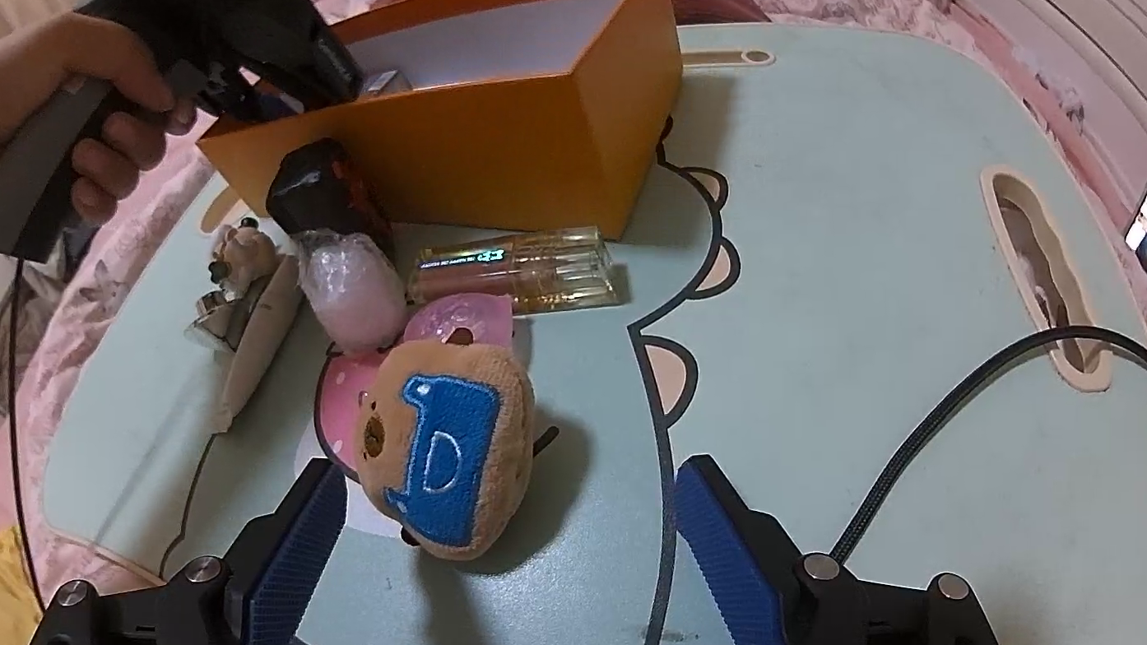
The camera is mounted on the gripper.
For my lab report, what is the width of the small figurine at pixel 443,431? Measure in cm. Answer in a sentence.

The small figurine at pixel 443,431 is roughly 4.6 cm across.

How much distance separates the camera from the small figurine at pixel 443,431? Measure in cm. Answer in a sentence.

From the lens, the small figurine at pixel 443,431 is about 11.2 cm away.

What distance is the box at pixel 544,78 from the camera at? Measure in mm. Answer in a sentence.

The z-distance from the camera to the box at pixel 544,78 is 132 mm.

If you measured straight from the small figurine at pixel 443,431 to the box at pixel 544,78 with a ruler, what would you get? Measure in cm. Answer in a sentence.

The actual distance between the small figurine at pixel 443,431 and the box at pixel 544,78 is close to 10.0 cm.

